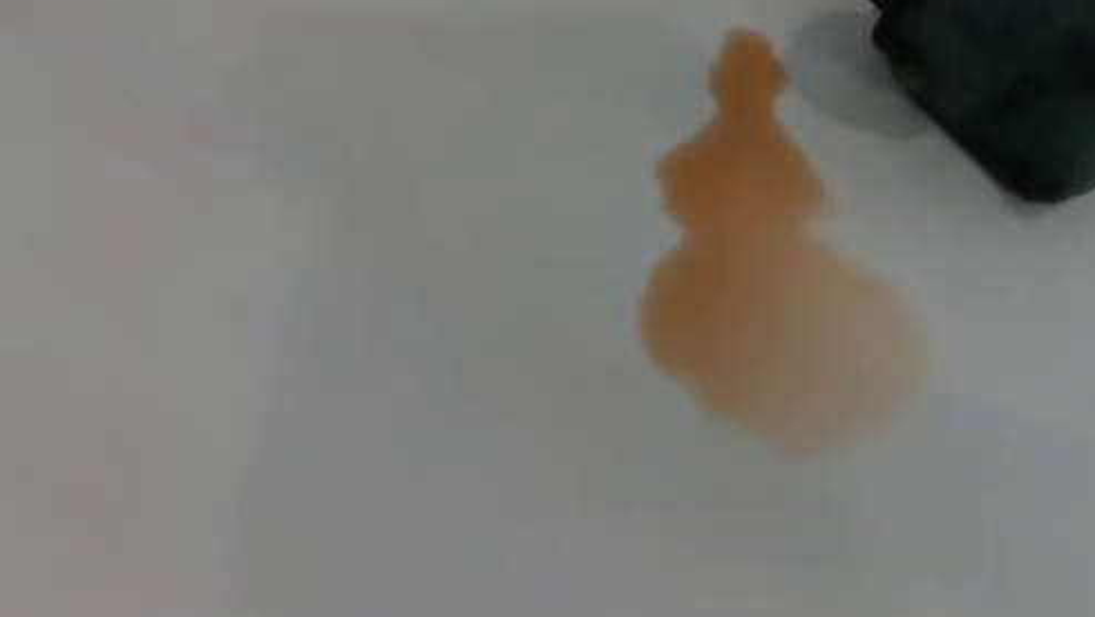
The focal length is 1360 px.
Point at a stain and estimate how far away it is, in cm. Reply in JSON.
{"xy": [794, 340], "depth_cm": 29.9}
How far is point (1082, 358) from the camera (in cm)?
32.2
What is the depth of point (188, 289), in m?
0.262
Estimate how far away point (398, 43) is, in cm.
30.1
